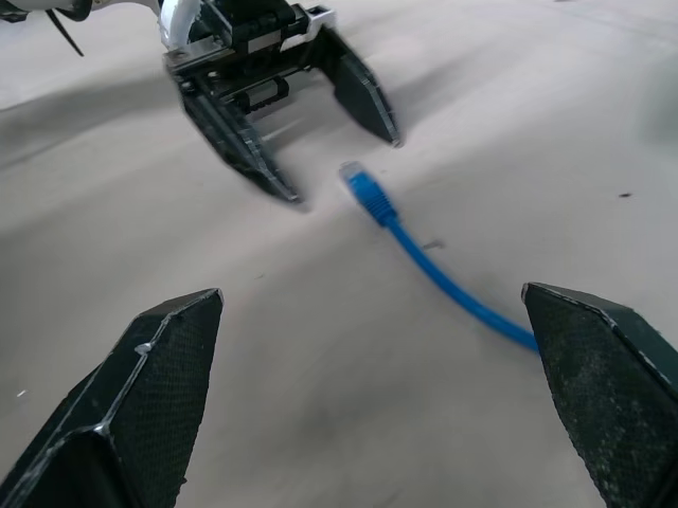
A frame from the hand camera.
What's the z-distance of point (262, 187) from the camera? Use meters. It's roughly 0.189 m from the lens.
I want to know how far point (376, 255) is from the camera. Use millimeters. The depth is 164 mm.
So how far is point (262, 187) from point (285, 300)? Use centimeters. Around 5.9 cm.
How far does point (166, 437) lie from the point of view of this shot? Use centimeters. Roughly 6.9 cm.
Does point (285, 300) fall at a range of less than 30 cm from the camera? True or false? True.
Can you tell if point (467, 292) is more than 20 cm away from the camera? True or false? False.
